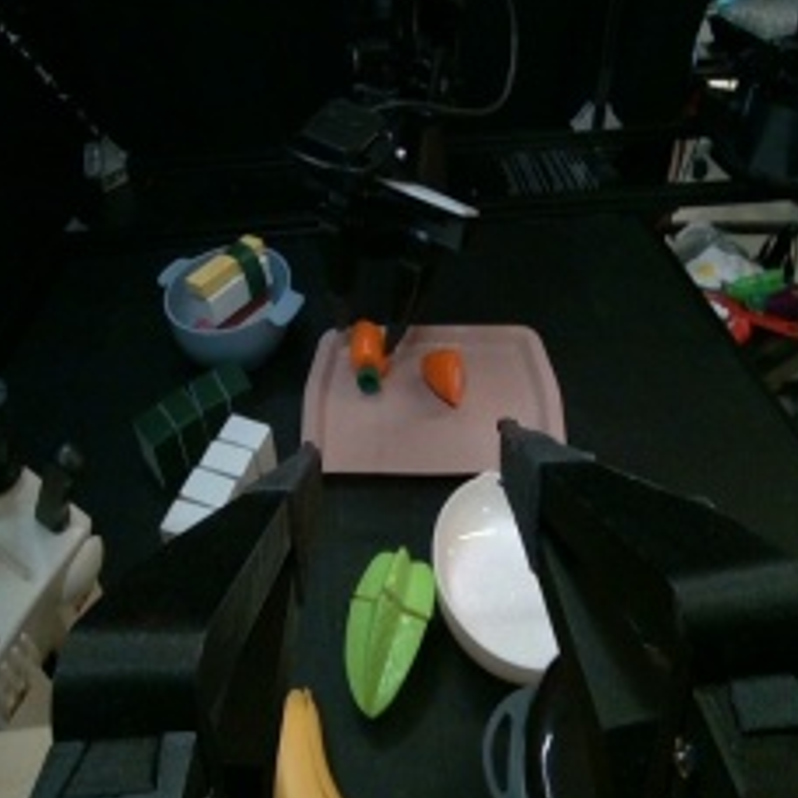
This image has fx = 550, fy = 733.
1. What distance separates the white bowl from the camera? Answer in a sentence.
The depth is 36.9 cm.
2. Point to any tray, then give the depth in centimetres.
(425, 411), 47.6 cm
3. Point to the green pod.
(390, 624)
